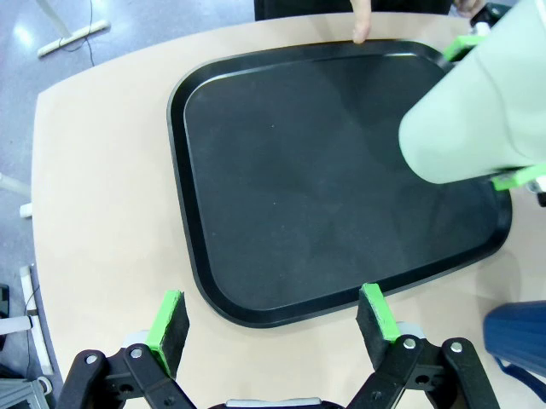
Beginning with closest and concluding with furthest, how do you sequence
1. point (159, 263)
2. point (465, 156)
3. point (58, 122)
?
point (465, 156) → point (159, 263) → point (58, 122)

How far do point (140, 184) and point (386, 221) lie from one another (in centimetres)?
24.0

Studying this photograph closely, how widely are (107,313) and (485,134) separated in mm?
330

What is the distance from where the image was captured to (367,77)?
0.310 m

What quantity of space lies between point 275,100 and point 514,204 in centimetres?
31.0

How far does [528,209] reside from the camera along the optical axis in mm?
292

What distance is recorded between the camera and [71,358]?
24.6cm

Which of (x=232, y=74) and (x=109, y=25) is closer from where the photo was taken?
(x=232, y=74)

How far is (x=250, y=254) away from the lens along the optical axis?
27.1 cm

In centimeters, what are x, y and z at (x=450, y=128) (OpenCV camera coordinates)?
(10.6, -4.8, 15.8)

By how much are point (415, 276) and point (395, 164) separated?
0.369 ft

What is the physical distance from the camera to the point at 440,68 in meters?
0.319

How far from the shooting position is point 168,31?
133.7 cm

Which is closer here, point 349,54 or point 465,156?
point 465,156

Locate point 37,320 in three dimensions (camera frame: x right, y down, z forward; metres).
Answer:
(-1.030, 0.489, 1.016)

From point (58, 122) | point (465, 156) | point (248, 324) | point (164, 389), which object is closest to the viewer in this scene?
point (164, 389)

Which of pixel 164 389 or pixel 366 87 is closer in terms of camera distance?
pixel 164 389

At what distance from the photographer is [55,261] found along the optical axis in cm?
26.5

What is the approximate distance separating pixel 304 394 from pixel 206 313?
11.9 centimetres

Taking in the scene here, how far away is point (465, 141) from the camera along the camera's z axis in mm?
151

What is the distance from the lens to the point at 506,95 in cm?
10.3

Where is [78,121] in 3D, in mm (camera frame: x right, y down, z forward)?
(-219, -101, 294)

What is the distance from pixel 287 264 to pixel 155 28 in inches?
62.58
